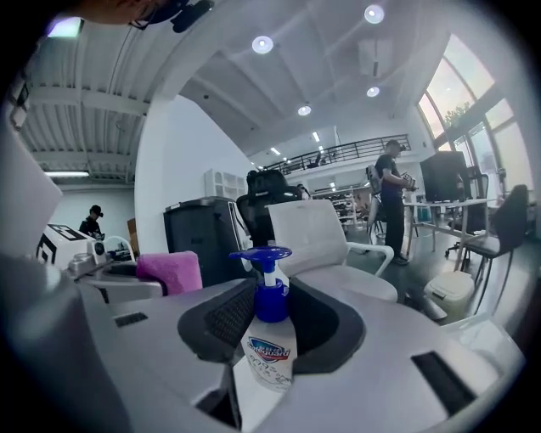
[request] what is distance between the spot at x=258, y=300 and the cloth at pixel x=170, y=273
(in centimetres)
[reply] The cloth at pixel x=170, y=273 lies at a distance from the spot at x=258, y=300 of about 10cm.
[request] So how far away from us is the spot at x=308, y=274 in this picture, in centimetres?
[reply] The image puts the spot at x=308, y=274 at a depth of 71cm.
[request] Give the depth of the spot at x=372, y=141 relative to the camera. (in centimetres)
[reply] The distance between the camera and the spot at x=372, y=141 comes out to 433cm.
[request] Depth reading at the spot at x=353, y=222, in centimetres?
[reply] The spot at x=353, y=222 sits 532cm from the camera.
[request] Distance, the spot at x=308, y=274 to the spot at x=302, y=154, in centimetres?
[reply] A straight line from the spot at x=308, y=274 to the spot at x=302, y=154 would be 691cm long.
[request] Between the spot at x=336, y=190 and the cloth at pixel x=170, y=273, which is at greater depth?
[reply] When the spot at x=336, y=190 and the cloth at pixel x=170, y=273 are compared by camera distance, the farther is the spot at x=336, y=190.
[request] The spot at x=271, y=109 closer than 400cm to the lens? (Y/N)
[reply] N
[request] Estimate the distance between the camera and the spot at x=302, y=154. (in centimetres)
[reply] The spot at x=302, y=154 lies at roughly 635cm from the camera.
